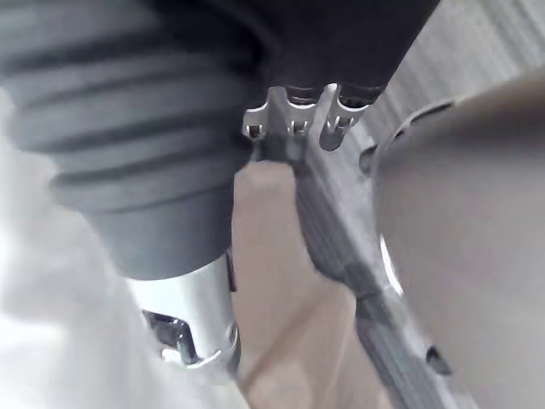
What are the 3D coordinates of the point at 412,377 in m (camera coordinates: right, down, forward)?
(0.296, 0.366, 0.552)

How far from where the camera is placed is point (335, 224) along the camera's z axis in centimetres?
59.8

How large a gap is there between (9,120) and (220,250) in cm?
4.7

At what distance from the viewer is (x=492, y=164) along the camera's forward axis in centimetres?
10.1

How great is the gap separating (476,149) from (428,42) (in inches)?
24.35

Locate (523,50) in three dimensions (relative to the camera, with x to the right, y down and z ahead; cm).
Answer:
(49.7, -30.4, 53.7)

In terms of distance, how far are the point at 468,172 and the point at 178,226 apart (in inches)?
4.51

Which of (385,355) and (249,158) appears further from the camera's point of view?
(385,355)

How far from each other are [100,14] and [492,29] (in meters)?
0.762

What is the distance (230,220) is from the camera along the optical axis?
2.57 inches

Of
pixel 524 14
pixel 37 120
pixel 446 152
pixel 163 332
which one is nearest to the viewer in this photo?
pixel 37 120

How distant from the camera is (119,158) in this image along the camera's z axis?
4.9 centimetres

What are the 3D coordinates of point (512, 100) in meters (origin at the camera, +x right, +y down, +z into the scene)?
(0.088, -0.038, 0.101)

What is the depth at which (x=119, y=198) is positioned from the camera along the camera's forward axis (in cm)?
5.1

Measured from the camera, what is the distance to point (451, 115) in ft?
0.383

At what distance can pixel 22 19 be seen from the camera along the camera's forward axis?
4.1cm

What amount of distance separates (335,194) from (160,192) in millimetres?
573

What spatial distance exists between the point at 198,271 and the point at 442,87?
67.4 cm

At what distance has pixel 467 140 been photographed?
0.357 feet

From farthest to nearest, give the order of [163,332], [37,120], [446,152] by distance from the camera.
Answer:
[446,152] → [163,332] → [37,120]

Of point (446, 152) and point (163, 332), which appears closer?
point (163, 332)

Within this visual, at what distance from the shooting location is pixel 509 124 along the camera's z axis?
0.317 ft

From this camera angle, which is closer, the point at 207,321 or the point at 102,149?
the point at 102,149
